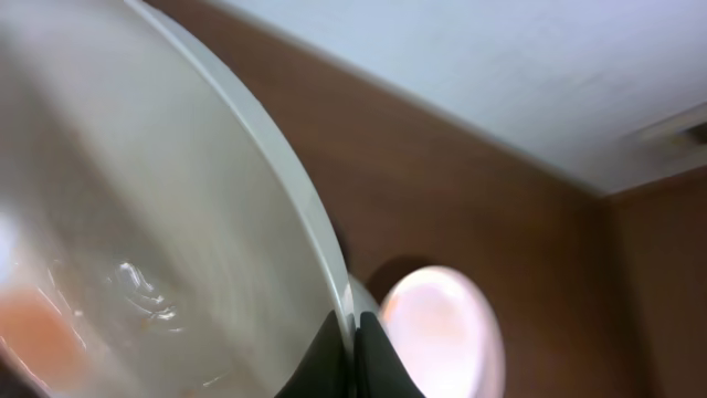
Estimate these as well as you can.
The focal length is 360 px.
Query: Depth to the surface at column 668, row 248, please.
Result: 70.6 centimeters
Query: Depth to the white dirty plate at column 166, row 221, please.
Result: 12.4 centimeters
Query: Depth to the surface at column 676, row 230, please.
Result: 70.4 centimeters
